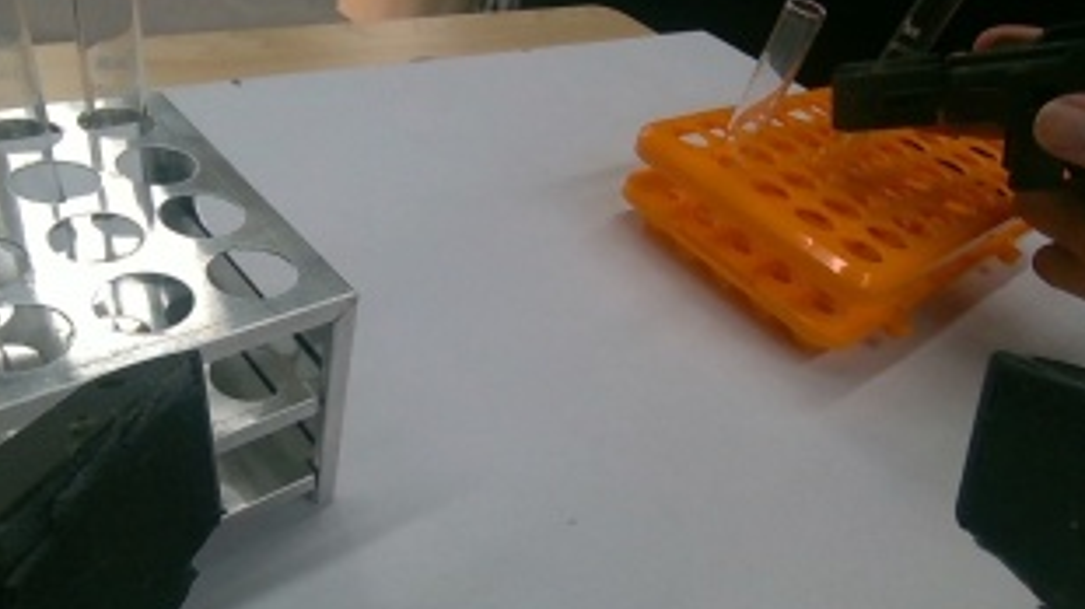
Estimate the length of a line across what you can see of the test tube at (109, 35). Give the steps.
Physical span ~ 1.4 cm
Opposite edges: (80, 39), (142, 32)
Span in the image = sqrt((142 - 80)**2 + (39 - 32)**2) = 62 px
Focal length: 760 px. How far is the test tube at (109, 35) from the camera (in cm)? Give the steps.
Distance from the camera = focal length * physical span / span in the image = 760 * 1.4 / 62 = 17.2 cm
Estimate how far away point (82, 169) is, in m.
0.177
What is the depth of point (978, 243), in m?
0.344
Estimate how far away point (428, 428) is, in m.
0.242
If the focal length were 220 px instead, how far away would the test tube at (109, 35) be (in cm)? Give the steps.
Distance from the camera = focal length * physical span / span in the image = 220 * 1.4 / 62 = 5.0 cm
